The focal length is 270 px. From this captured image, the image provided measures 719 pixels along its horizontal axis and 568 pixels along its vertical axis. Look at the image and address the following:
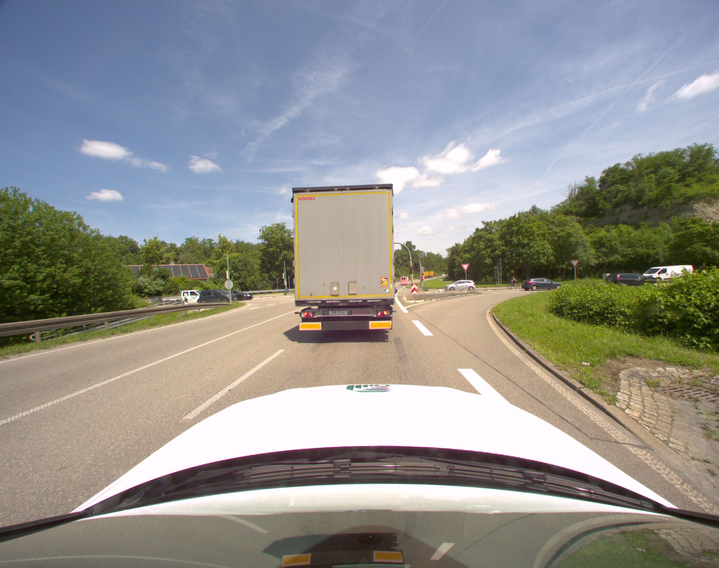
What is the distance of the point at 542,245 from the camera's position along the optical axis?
45126mm

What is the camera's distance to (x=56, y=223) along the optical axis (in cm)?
1466

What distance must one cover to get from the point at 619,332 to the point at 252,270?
6541 centimetres

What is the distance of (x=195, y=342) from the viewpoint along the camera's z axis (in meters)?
7.51

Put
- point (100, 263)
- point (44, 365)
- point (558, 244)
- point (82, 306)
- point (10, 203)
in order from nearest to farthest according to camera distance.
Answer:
point (44, 365)
point (10, 203)
point (82, 306)
point (100, 263)
point (558, 244)

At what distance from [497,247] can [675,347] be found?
162ft

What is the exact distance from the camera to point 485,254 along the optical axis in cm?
4945

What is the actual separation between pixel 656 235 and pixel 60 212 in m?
81.2

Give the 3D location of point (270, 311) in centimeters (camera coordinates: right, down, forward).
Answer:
(-577, 176, 1644)

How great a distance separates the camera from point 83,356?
20.5ft

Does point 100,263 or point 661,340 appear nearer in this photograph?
point 661,340

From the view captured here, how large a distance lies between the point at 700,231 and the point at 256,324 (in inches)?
2533

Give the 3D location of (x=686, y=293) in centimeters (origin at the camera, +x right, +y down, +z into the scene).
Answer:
(629, 22, 525)

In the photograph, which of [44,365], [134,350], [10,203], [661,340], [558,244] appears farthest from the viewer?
[558,244]

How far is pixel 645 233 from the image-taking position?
54067 mm

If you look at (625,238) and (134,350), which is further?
(625,238)

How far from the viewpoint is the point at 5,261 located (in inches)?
511

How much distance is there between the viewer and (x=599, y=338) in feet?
16.9

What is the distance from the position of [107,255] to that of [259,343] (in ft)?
54.4

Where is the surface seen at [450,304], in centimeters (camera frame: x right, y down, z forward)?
(549, 142, 1724)

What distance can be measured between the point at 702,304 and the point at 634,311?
5.02 feet

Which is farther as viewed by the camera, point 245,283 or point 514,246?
point 245,283

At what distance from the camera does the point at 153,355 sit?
6.15m
